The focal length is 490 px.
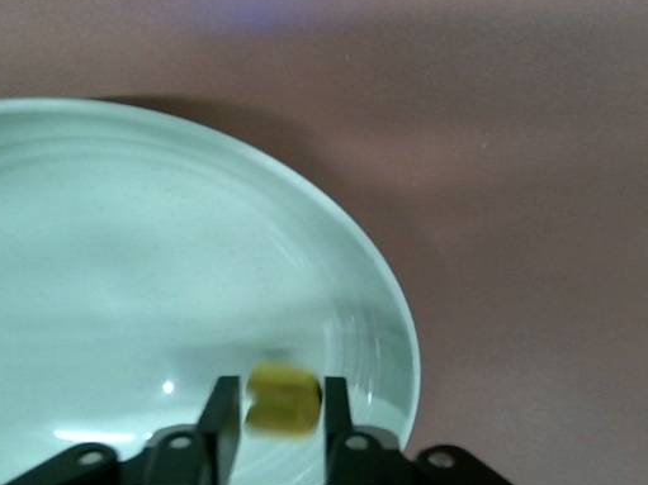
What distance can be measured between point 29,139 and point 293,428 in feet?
0.36

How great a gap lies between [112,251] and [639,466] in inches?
9.78

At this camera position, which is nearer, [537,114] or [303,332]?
[537,114]

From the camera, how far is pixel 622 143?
0.16 meters

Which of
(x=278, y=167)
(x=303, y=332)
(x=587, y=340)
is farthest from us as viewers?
(x=587, y=340)

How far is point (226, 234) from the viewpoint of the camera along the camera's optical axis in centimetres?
15.2

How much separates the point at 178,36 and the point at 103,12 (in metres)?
0.02

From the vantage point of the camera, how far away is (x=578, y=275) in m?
0.18

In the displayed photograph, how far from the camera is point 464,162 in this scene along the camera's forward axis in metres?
0.15

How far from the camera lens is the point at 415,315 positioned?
0.586 ft

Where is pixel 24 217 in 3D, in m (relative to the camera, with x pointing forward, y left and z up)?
(0.142, 0.088, 0.007)

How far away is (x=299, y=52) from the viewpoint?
134 millimetres

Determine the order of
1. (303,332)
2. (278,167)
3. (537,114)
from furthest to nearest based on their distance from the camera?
(303,332) > (537,114) > (278,167)

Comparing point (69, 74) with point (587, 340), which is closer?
point (69, 74)

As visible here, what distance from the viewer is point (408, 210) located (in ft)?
0.52

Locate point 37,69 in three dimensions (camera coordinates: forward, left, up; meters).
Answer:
(0.129, 0.077, 0.047)

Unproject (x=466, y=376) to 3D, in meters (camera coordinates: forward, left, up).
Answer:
(0.195, -0.056, -0.053)

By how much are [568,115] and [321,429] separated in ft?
0.45

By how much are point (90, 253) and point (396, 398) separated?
11.0 cm

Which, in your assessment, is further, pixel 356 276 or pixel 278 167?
pixel 356 276

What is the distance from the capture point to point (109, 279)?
0.15m

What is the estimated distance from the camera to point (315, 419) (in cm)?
15.2

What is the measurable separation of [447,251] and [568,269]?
0.155 ft
